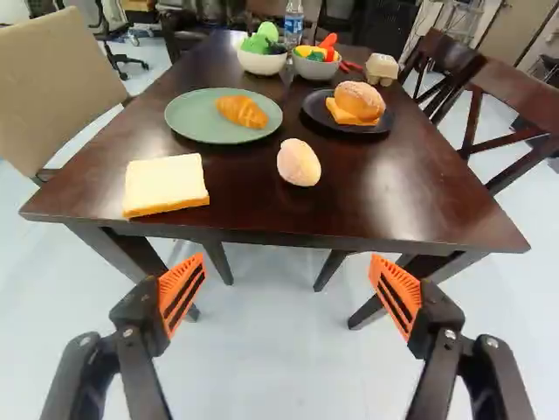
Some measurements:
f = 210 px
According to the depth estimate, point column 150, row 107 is 47.0 cm from the camera.
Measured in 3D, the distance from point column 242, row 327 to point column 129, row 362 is 83.9 cm.
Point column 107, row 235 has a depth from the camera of 33.6 cm.
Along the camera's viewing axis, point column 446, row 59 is 73.6 cm out.
